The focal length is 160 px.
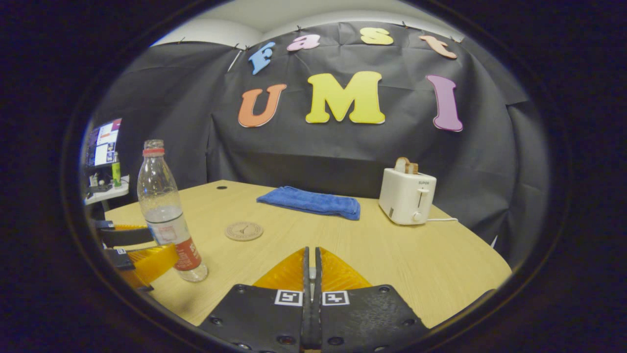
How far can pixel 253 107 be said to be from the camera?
0.784m

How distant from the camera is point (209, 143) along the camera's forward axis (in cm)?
84.8

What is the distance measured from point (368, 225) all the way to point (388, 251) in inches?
5.52

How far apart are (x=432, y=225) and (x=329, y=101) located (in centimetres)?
71.4

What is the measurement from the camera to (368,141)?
610mm

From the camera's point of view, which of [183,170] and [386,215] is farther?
[183,170]

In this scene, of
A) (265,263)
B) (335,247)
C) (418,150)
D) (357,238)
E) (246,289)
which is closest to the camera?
(246,289)

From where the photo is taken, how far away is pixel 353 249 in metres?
0.298

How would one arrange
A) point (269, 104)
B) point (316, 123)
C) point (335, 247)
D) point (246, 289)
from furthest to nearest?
point (269, 104)
point (316, 123)
point (335, 247)
point (246, 289)

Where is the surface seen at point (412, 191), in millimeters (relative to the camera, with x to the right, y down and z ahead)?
(273, 34, 375)

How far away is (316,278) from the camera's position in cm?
9.1

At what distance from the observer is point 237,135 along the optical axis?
81.1 centimetres

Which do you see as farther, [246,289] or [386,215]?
[386,215]

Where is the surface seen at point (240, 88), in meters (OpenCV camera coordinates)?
(-0.516, -0.726, 0.812)

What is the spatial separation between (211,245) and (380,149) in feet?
2.192

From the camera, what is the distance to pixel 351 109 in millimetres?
615

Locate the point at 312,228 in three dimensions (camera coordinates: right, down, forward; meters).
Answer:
(-0.008, 0.140, 0.391)

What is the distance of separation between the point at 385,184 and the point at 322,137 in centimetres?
35.8

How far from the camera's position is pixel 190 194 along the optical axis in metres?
0.529

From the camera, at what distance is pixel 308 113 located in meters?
0.687

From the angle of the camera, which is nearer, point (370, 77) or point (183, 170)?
point (370, 77)

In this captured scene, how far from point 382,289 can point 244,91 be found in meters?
1.171

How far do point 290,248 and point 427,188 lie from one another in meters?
0.397
